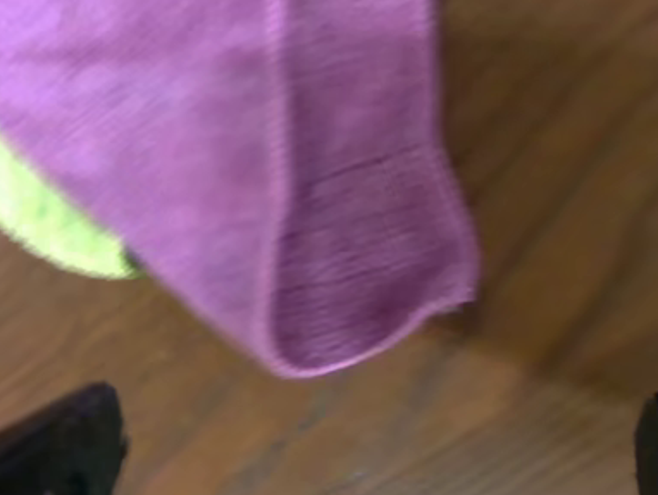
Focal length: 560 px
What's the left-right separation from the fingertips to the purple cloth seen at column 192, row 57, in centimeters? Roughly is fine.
Maybe 5 cm left.
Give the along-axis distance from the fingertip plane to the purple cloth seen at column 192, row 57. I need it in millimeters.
83 mm in the pointing direction.
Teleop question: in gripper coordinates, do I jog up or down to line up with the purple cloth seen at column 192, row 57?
You'd move up.
